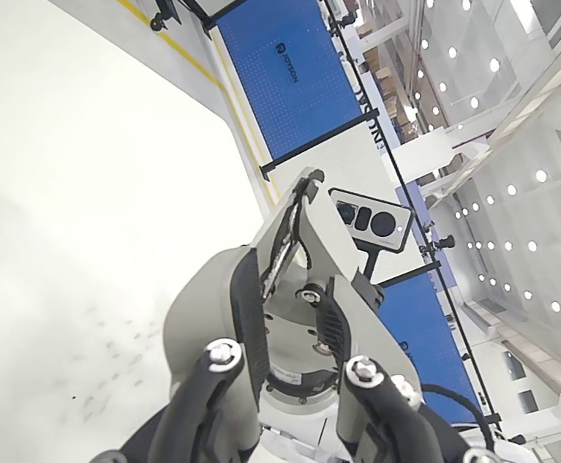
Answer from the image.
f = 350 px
(1) How far away from the viewer does pixel <500, 210> sit? Reply in plain English.
Solution: 6.43 m from the camera.
(2) Pixel <486, 145> is how far from the camera? Reply in plain English.
Solution: Its depth is about 6.09 m.
(3) What's the distance to pixel <290, 57> from the camera position? Reply in plain English.
Solution: Close to 3.23 m.
(4) In this picture, how far from the camera is pixel <547, 344>? Reply in plain English.
Solution: Somewhere near 5.61 m.
(5) If I'm looking through this camera, how far away is pixel <207, 9>? Reply in plain English.
Solution: It's roughly 3.35 m from the lens.
(6) Please tell me whether pixel <527, 89> or pixel <445, 21> is farther from the camera. Reply in plain English.
Solution: Farther: pixel <445, 21>
(7) How far off is pixel <500, 210> from pixel <290, 57>? Reply in plain English.
Solution: Around 5.30 m.
